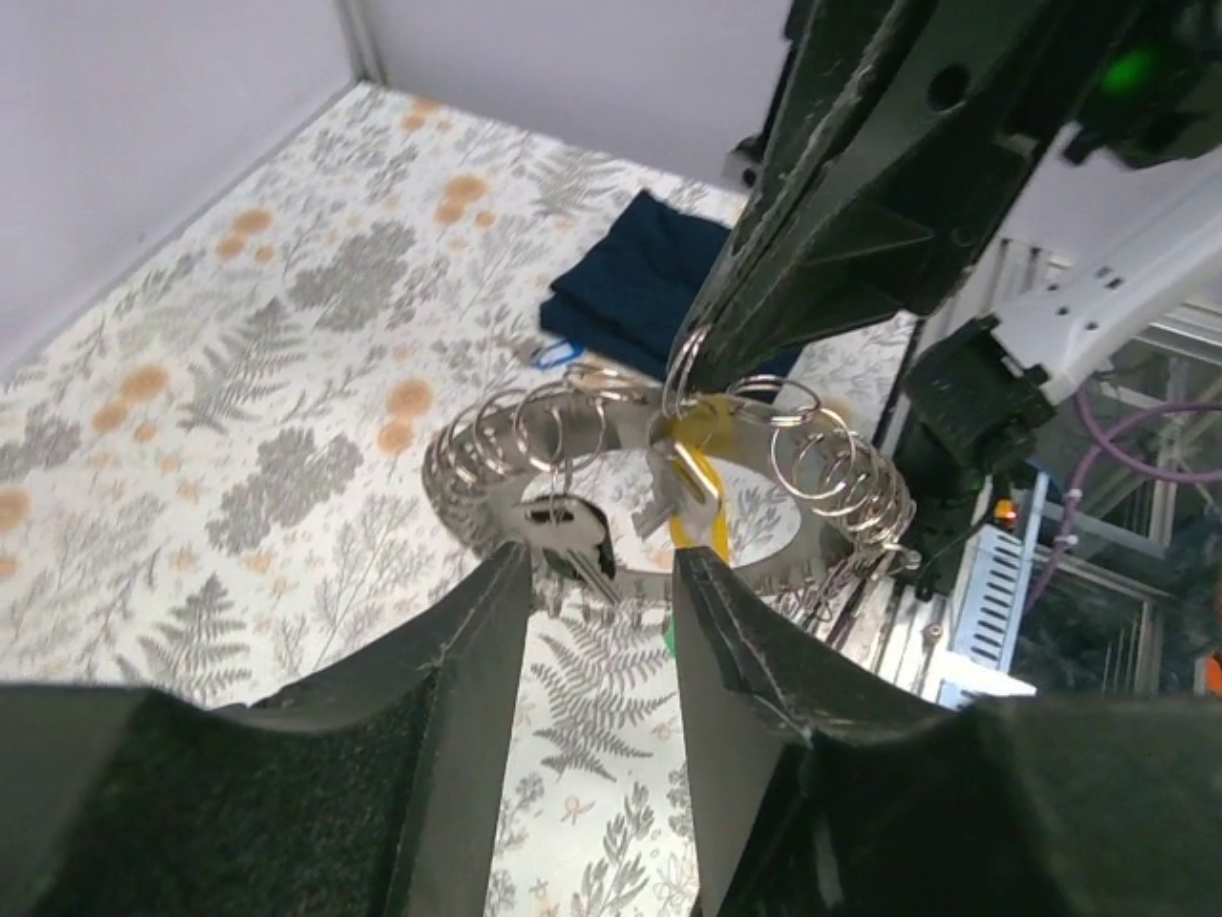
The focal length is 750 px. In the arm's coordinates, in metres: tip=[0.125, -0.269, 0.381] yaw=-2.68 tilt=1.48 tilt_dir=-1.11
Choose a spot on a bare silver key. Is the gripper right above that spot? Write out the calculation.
Bare silver key: at (566, 526)
Where the gripper would land: (593, 841)
Offset right in the picture ~ -0.008 m
Offset up in the picture ~ 0.025 m
Picture right, in the arm's axes = (cos(yaw), sin(yaw)) = (cos(-2.68), sin(-2.68)) = (-0.895, -0.445)
Picture up, in the arm's axes = (-sin(yaw), cos(yaw)) = (0.445, -0.895)
Move = offset right * picture right + offset up * picture up = -0.008 * (-0.895, -0.445) + 0.025 * (0.445, -0.895) = (0.018, -0.019) m
Goal = tip + move = (0.125, -0.269) + (0.018, -0.019) = (0.143, -0.288) m
Distance to move = sqrt(0.018**2 + (-0.019)**2) = 0.026 m
Lined up (within 0.02 m)? 0.026 >= 0.02, so no
